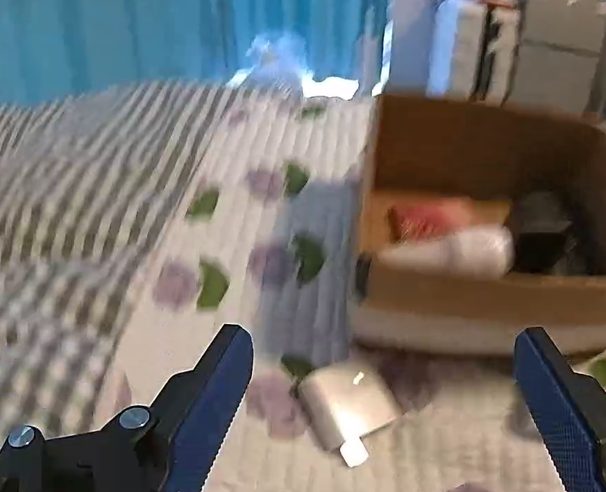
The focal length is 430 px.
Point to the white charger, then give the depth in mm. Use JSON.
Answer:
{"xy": [348, 396], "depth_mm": 250}

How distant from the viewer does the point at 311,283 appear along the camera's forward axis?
0.322m

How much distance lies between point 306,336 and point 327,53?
79.29 inches

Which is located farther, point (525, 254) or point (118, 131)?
point (118, 131)

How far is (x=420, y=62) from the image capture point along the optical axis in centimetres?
191.6

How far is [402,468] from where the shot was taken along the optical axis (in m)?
0.238

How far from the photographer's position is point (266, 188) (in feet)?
1.262

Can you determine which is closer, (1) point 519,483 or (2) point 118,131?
(1) point 519,483

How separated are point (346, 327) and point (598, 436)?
0.245m

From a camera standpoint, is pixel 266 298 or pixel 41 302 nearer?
pixel 41 302

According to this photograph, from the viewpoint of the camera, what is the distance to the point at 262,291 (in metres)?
0.313

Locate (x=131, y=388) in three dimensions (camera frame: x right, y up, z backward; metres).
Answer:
(-0.100, -0.080, -0.221)

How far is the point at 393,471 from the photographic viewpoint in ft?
0.778

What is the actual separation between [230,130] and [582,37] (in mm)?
1669

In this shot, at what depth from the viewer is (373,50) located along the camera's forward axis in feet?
6.410

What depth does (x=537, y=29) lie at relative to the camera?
1.349 meters

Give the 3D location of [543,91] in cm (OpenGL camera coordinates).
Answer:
(100.7, 65.8, -152.1)

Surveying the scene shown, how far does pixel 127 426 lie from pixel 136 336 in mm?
187
